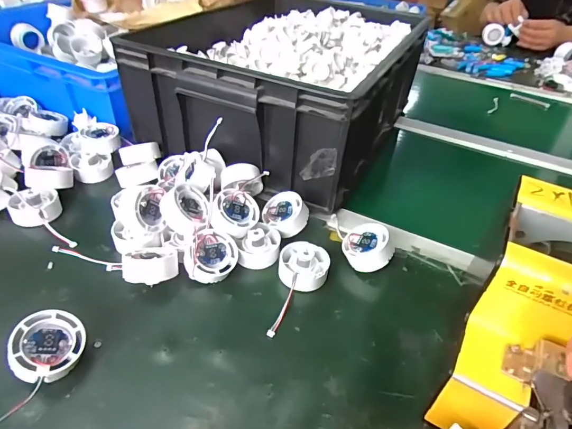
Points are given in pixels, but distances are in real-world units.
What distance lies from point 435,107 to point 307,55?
1.730 ft

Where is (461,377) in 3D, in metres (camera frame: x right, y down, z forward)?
(0.122, 0.113, 0.269)

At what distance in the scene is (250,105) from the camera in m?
0.449

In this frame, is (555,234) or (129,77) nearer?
(555,234)

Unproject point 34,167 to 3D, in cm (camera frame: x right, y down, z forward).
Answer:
(-33.2, -6.2, 50.9)

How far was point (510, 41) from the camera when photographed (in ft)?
3.868

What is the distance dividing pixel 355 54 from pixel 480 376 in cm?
54.2

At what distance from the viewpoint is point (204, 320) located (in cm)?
39.0

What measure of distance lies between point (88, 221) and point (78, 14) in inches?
18.59

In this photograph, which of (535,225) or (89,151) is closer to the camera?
(535,225)

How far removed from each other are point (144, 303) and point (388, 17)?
0.655m

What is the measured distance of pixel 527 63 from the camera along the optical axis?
106.6 cm

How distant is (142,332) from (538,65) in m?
1.157

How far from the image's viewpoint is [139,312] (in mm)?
386

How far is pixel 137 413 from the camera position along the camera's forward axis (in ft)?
1.023

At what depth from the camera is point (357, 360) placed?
1.158 ft

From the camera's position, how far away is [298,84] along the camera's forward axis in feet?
1.378

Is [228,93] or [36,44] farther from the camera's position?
[36,44]

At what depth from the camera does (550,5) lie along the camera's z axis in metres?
1.290

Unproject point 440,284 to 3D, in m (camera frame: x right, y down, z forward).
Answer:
(0.174, 0.079, 0.435)

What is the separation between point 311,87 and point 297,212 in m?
0.142

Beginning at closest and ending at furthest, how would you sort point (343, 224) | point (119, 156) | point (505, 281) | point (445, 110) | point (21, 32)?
point (505, 281), point (343, 224), point (119, 156), point (21, 32), point (445, 110)

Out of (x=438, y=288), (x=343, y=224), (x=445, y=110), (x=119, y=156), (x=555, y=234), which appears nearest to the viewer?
(x=555, y=234)
